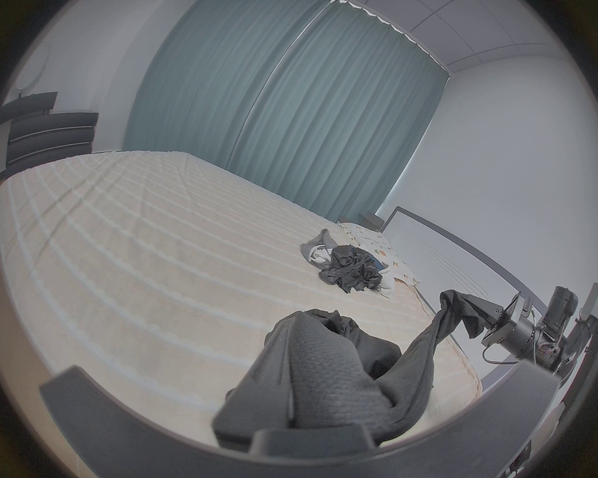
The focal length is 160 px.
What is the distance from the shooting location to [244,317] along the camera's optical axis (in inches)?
10.96

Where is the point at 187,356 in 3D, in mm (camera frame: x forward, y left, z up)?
(167, 156, -165)

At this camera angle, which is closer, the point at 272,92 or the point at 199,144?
the point at 272,92

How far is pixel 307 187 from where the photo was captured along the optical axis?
1.638m

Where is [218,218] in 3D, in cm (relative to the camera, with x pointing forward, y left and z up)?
(52.7, 28.2, 7.1)

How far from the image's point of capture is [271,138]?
4.627ft

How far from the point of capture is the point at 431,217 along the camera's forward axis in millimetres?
1009

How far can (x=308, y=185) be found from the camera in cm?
162.4

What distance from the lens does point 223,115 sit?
1270 mm

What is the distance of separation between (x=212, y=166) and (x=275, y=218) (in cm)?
80.5

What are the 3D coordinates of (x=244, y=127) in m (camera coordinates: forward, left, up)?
(1.342, 0.536, 1.097)

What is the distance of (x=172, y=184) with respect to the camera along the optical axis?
1.819 feet

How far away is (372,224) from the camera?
5.239 feet

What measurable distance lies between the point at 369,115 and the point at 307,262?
166.6 cm

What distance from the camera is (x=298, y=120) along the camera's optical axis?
1338mm

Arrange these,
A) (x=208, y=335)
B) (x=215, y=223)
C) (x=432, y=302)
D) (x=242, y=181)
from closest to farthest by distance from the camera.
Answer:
(x=208, y=335), (x=215, y=223), (x=432, y=302), (x=242, y=181)

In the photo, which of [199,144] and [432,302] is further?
[199,144]

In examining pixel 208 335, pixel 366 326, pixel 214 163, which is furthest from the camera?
pixel 214 163

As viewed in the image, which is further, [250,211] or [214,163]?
[214,163]

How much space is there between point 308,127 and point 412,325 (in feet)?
5.584

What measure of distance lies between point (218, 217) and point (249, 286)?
0.310 meters

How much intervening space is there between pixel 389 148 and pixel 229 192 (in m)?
1.661

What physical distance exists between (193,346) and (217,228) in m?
0.366
